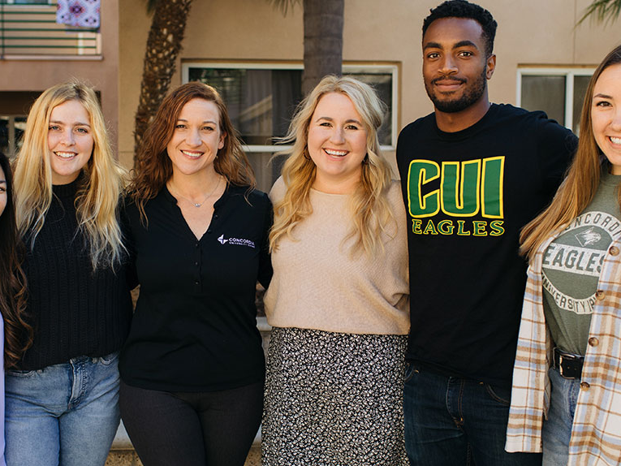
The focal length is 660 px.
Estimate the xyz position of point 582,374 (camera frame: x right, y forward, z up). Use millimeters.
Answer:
(905, 2202, -472)

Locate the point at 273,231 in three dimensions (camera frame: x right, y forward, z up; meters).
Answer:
(-0.16, 2.84, 0.01)

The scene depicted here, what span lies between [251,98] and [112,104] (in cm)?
737

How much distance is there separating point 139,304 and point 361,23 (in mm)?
5631

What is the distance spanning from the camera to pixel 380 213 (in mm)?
2760

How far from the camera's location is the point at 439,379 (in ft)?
8.35

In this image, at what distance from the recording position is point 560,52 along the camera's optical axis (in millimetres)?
7738

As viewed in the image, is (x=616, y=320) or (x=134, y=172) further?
(x=134, y=172)

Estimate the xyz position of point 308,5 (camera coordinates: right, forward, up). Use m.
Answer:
(-0.01, 5.67, 1.97)

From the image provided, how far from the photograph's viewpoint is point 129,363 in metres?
2.71

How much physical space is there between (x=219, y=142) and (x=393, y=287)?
1.02 metres

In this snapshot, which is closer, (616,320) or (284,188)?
(616,320)

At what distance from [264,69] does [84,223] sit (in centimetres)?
532

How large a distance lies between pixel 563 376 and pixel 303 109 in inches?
60.6

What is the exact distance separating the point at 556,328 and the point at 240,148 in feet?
5.50

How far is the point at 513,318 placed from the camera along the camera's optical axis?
2463 mm

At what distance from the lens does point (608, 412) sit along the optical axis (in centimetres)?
212

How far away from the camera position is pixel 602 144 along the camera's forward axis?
2203 millimetres

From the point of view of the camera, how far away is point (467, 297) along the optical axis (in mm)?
2480

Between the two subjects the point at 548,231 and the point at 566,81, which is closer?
the point at 548,231

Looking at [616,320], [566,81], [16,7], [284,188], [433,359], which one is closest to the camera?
[616,320]

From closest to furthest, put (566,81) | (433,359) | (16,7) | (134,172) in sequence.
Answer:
(433,359), (134,172), (566,81), (16,7)

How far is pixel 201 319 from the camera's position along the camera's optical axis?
2.71 metres
